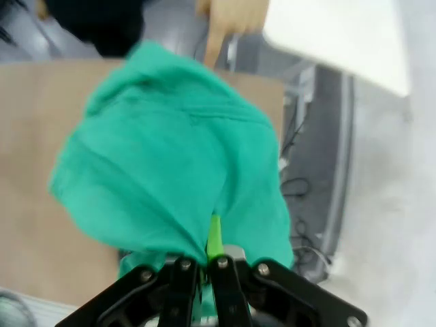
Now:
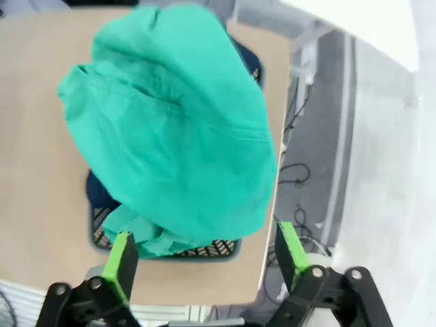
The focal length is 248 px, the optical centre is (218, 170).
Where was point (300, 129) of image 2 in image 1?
[301, 145]
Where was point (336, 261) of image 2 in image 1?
[337, 268]
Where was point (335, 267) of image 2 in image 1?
[334, 274]
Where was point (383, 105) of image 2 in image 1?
[380, 120]
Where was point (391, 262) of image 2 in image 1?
[387, 271]
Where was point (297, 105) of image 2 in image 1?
[297, 123]
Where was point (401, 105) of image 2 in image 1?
[397, 120]
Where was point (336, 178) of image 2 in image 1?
[335, 191]
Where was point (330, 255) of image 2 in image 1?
[330, 263]
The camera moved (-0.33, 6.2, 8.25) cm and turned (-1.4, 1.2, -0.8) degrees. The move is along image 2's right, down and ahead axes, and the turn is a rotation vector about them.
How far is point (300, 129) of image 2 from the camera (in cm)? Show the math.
Same point in image 1: (301, 145)
Lens distortion: too large to triangulate
Estimated depth ~ 145.8 cm
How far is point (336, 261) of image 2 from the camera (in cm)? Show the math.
Same point in image 1: (337, 268)
Lens distortion: too large to triangulate
Estimated depth ~ 146.6 cm
